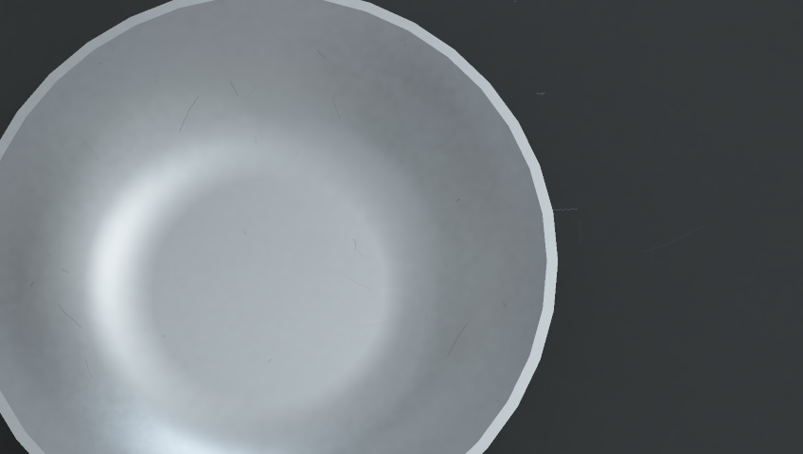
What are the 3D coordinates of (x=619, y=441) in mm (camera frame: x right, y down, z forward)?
(62, 61, 495)

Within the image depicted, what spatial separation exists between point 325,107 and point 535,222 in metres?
0.077

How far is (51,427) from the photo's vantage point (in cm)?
47.1

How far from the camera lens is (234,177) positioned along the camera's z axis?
1.692ft

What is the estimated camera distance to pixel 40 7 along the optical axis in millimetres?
537

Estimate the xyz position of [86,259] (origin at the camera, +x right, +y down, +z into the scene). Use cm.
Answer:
(-9.1, 0.9, 50.3)

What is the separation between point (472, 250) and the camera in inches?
19.66

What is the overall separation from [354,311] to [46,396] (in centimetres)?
9.0

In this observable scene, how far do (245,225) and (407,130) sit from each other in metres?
0.055

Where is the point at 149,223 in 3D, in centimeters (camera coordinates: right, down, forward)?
(-7.4, -0.1, 51.1)

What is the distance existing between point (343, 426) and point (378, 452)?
0.016 m

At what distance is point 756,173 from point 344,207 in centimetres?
12.3

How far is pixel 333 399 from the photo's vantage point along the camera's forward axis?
49.5 cm

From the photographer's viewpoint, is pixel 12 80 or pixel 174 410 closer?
pixel 174 410

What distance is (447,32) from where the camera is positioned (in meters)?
0.534

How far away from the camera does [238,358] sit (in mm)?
499

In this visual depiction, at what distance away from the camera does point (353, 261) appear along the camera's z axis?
0.508 meters

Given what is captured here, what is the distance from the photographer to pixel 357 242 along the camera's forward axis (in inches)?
20.06

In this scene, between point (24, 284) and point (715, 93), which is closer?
point (24, 284)

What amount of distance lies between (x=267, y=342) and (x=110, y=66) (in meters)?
0.091
